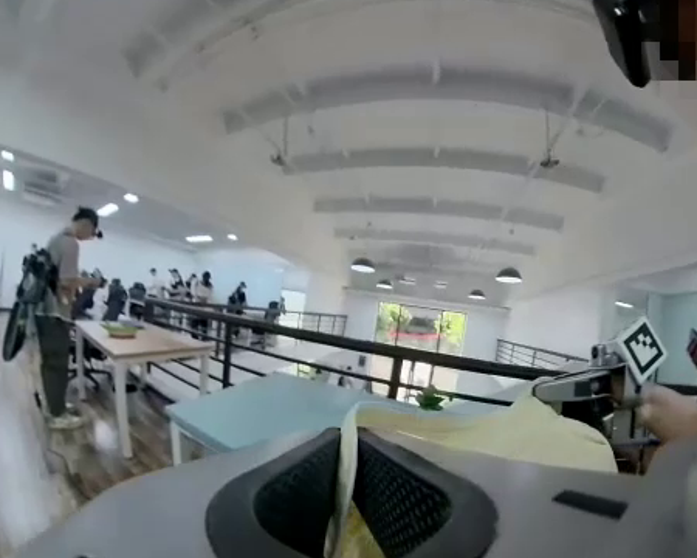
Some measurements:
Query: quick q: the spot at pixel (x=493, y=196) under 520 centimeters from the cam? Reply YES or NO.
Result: YES
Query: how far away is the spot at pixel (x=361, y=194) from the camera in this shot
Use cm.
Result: 503.8 centimeters
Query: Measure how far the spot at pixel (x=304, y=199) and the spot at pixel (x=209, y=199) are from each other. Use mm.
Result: 2467 millimeters
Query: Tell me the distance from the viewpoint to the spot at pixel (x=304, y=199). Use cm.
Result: 518.8 centimeters
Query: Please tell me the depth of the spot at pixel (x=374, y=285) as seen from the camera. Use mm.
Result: 6480 millimeters
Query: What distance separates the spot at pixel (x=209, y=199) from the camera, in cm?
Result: 300.7 centimeters
